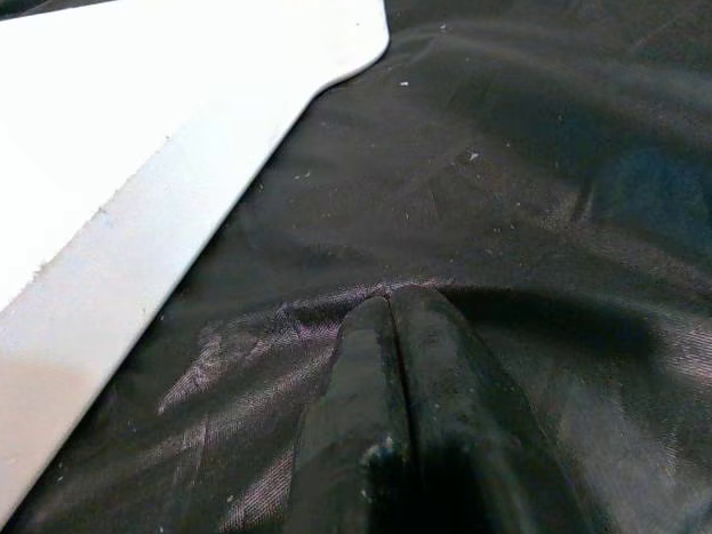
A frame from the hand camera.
The distance from the camera to the spot at pixel [468, 241] minus the distance to the spot at pixel [354, 366] comes out to 0.057 m.
The z-distance from the camera to the spot at pixel [248, 405] is 0.112 m.
In this image, the depth of the spot at pixel [250, 336] is roughly 0.123 m.
From the camera's viewpoint, the farther of the spot at pixel [95, 299] and the spot at pixel [622, 39] is the spot at pixel [622, 39].
The distance from the camera to the spot at pixel [68, 379] is 0.116 m.
